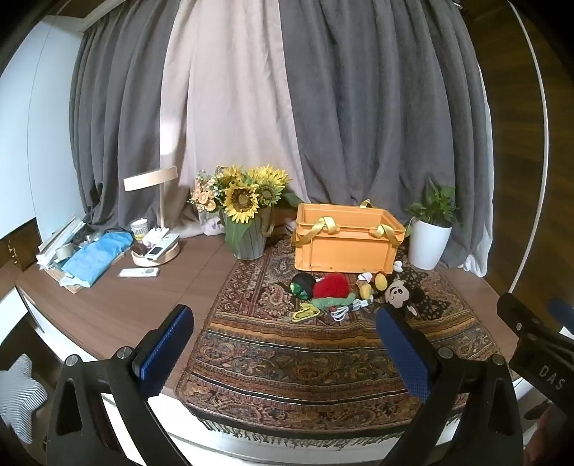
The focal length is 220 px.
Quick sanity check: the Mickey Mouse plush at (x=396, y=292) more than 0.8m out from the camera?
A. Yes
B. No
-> B.
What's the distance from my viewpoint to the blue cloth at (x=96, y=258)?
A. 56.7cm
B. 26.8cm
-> A.
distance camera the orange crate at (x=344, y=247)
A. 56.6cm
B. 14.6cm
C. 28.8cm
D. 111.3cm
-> A.
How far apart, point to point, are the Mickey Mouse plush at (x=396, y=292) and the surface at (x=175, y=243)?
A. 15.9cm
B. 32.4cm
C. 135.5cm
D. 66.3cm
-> D.
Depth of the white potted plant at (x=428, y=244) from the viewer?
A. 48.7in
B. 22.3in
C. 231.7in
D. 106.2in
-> B.
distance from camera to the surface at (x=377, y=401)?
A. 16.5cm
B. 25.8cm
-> B.
